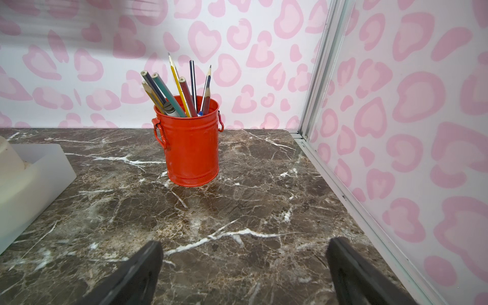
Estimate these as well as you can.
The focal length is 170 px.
Input: How far is the red pen pot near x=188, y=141 from where the fingertips are? Round it.
Output: 18 centimetres.
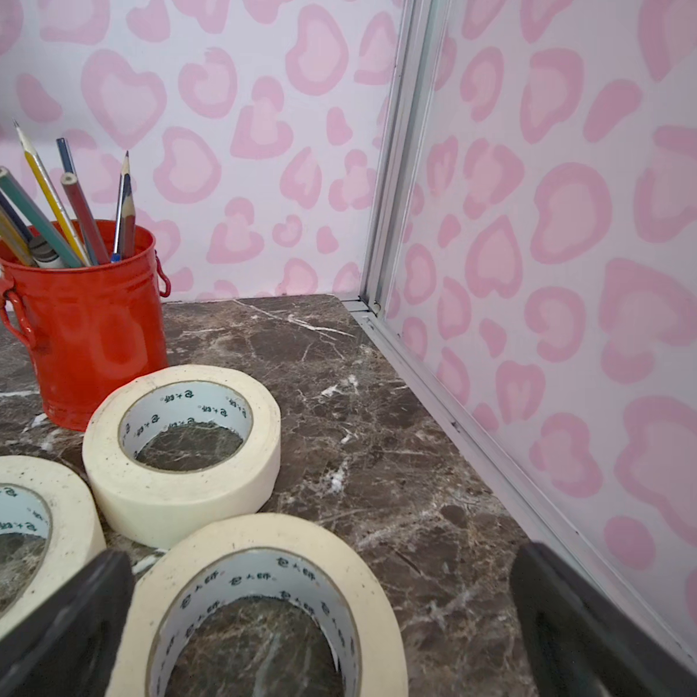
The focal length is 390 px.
Input: How far is the red pen pot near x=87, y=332 from where the fingertips are? Round it.
Output: 21 centimetres.
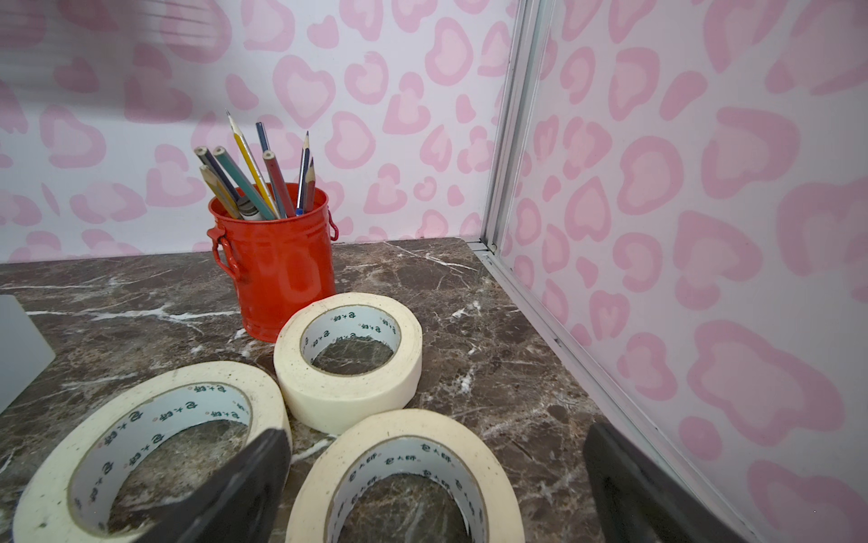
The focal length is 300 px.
Input: How far is the red pen pot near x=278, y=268 from where the fingertips are? Round it.
Output: 21 centimetres.
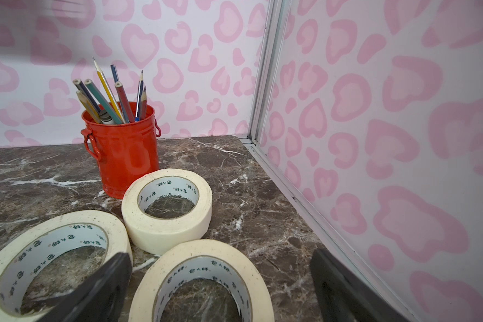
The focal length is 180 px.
Input: How far is the red pen pot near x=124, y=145 from where the fingertips are? Round it.
Output: 20 centimetres.
